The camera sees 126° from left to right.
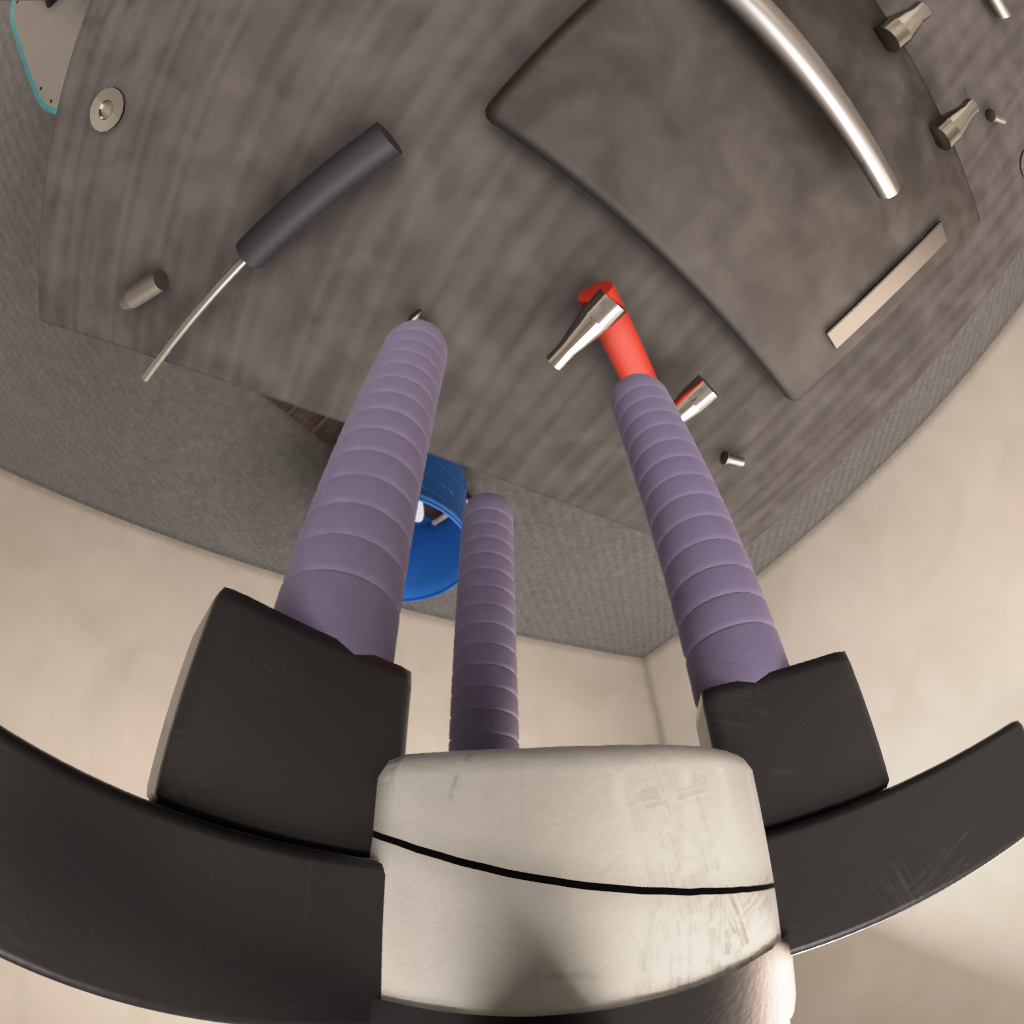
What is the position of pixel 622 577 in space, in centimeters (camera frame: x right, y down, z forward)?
(47.0, 27.8, 193.4)

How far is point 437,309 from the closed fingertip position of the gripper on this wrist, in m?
0.244

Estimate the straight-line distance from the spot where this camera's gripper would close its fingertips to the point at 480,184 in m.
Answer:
0.239

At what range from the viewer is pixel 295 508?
4.962 feet

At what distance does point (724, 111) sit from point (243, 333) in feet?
1.333

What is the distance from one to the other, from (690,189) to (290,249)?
294 mm

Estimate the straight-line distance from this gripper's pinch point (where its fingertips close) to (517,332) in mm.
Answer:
248

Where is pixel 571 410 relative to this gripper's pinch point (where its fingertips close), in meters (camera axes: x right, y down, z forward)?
(0.053, -0.063, 0.278)

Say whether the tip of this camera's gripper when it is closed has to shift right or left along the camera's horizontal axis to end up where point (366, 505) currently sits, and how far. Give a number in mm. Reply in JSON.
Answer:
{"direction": "left", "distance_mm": 21}

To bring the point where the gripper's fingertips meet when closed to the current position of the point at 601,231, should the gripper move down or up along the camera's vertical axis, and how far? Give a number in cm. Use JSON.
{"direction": "up", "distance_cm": 17.8}

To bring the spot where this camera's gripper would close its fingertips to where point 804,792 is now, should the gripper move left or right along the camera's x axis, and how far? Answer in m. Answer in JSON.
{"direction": "right", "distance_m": 0.038}

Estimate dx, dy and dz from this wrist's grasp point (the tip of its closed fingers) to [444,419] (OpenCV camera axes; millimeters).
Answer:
(-62, -54, 276)

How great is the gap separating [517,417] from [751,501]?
1.035ft

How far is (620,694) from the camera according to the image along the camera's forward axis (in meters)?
2.286

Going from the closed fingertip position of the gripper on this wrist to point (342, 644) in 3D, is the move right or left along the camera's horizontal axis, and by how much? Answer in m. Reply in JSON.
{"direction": "left", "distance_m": 0.020}

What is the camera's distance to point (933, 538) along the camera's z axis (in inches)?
49.77

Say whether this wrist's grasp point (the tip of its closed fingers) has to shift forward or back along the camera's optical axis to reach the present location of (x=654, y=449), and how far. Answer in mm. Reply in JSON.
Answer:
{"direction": "back", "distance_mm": 39}

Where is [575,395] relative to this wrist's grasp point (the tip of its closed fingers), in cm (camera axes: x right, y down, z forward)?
(5.6, -7.4, 26.6)

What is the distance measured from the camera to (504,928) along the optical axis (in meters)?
0.027

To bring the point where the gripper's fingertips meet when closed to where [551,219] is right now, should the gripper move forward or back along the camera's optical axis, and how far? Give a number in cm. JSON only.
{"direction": "forward", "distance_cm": 15.3}
